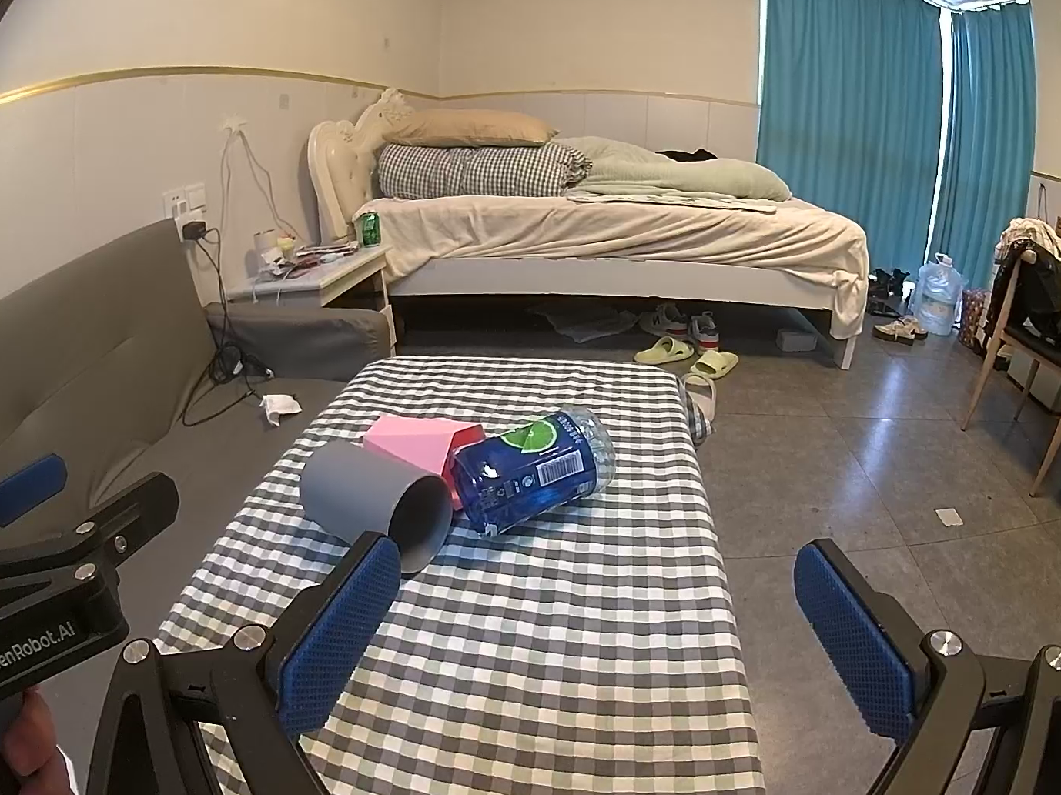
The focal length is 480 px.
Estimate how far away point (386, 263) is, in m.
1.570
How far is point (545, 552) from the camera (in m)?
0.322
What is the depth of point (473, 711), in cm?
21.2
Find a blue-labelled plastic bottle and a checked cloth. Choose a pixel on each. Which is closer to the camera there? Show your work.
Blue-labelled plastic bottle: at (559, 459), depth: about 32.7 cm
Checked cloth: at (542, 712), depth: about 21.5 cm
Compare the depths: 21.5 < 32.7
Closer: checked cloth
